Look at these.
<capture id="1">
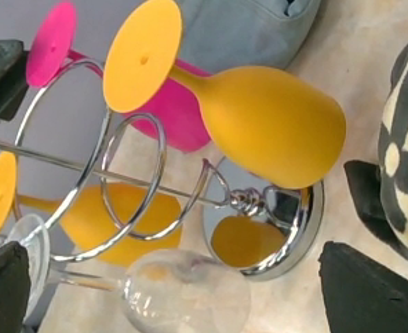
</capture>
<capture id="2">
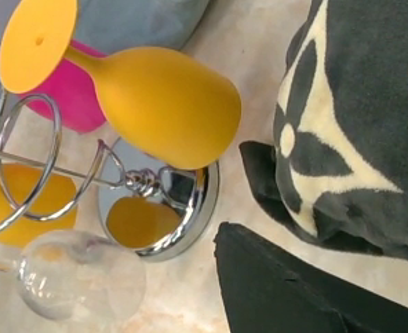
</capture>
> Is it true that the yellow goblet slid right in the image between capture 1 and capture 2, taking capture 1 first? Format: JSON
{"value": "no"}
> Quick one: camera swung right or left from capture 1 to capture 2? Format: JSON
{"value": "right"}
